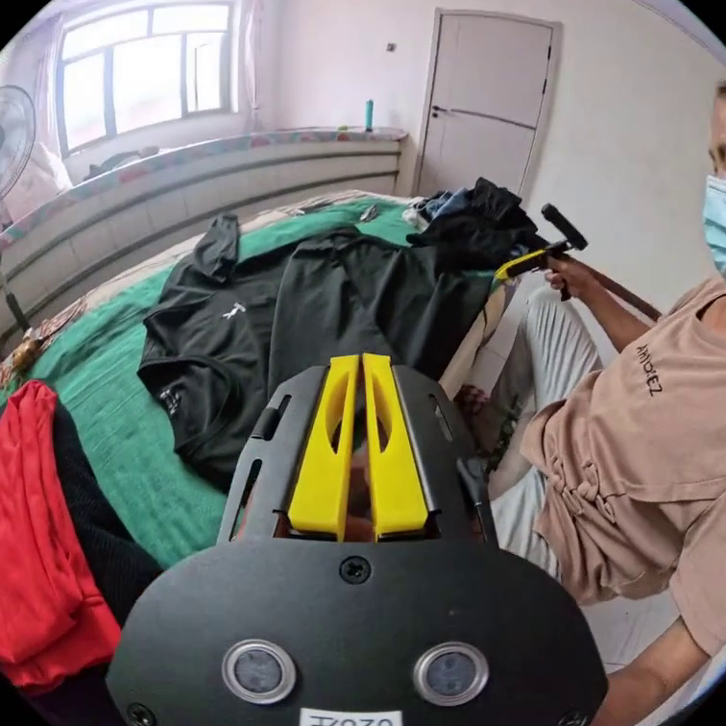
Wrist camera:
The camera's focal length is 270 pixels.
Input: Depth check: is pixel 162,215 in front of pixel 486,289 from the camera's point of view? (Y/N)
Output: N
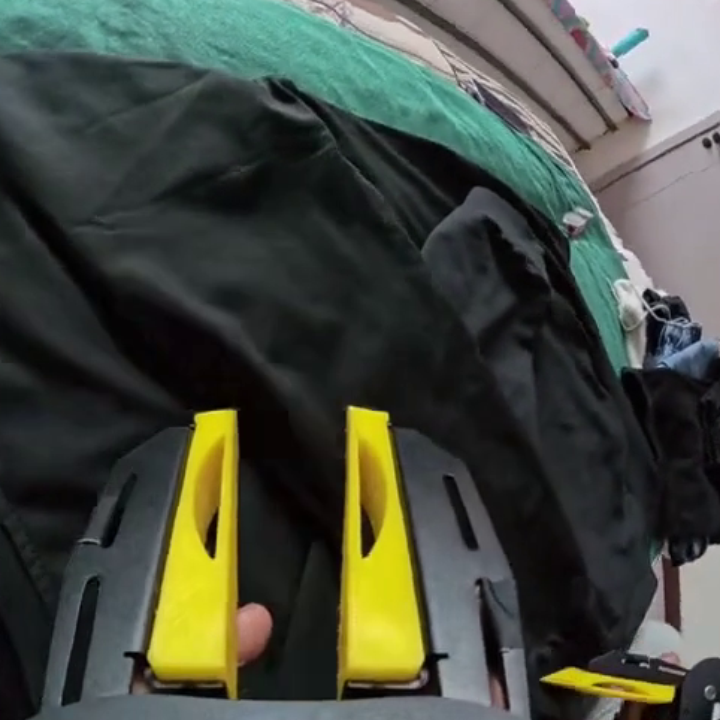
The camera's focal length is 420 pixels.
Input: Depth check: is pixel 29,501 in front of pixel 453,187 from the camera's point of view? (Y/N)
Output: Y
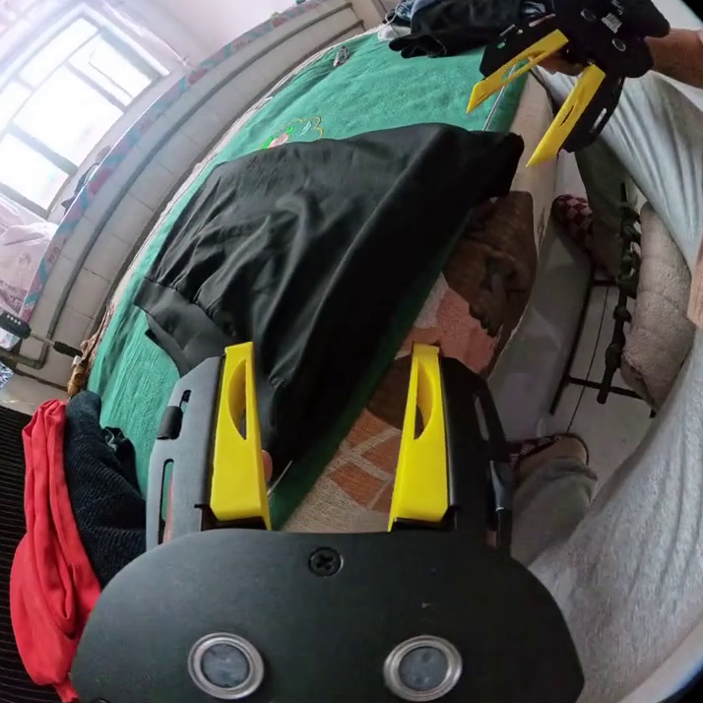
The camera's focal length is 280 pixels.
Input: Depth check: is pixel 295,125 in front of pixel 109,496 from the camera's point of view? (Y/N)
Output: N
